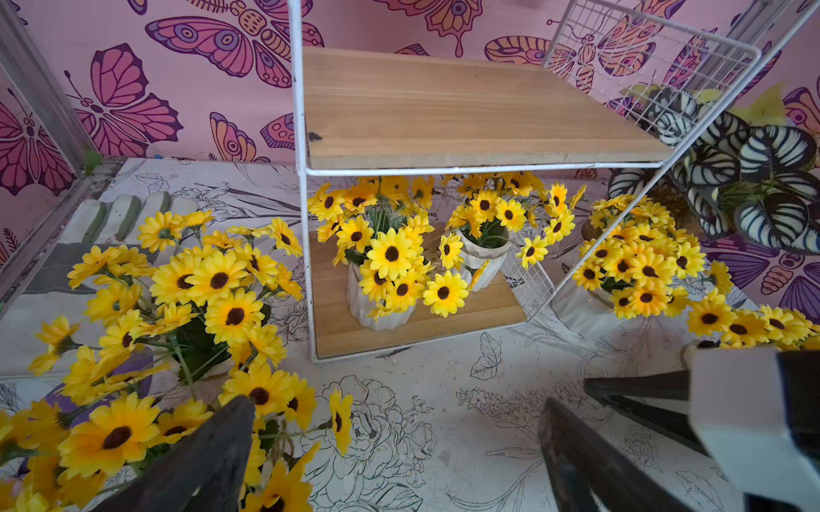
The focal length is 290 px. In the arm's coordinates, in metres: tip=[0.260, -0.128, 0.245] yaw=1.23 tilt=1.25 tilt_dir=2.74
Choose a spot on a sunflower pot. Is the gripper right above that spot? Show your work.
Sunflower pot: pixel (360, 303)
Where the gripper would land: (352, 499)
Gap right in the image: about -0.011 m (measured in the arm's xy plane; from this camera angle, the point appears right of the landing spot)
Gap up in the image: about 0.160 m
Image right, in the arm's axes = (cos(yaw), sin(yaw)) = (cos(1.23), sin(1.23)) = (0.334, 0.942)
Image up, in the arm's axes = (-sin(yaw), cos(yaw)) = (-0.942, 0.334)
Move = gap right * image right + gap up * image up = -0.011 * (0.334, 0.942) + 0.160 * (-0.942, 0.334) = (-0.154, 0.043) m
Target = tip + move = (0.260, -0.128) + (-0.154, 0.043) = (0.106, -0.085) m
Length of the move = sqrt((-0.154)^2 + 0.043^2) = 0.160 m
Lined up (within 0.02 m)? 0.160 >= 0.02, so no
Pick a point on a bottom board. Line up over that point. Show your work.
Bottom board: pixel (491, 308)
Where the gripper would land: (352, 499)
Gap right in the image: about 0.173 m
Gap up in the image: about 0.196 m
Image right, in the arm's axes = (cos(yaw), sin(yaw)) = (cos(1.23), sin(1.23)) = (0.334, 0.942)
Image up, in the arm's axes = (-sin(yaw), cos(yaw)) = (-0.942, 0.334)
Move = gap right * image right + gap up * image up = 0.173 * (0.334, 0.942) + 0.196 * (-0.942, 0.334) = (-0.127, 0.228) m
Target = tip + move = (0.260, -0.128) + (-0.127, 0.228) = (0.133, 0.100) m
Length of the move = sqrt((-0.127)^2 + 0.228^2) = 0.261 m
Already lined up (within 0.02 m)? 0.261 >= 0.02, so no
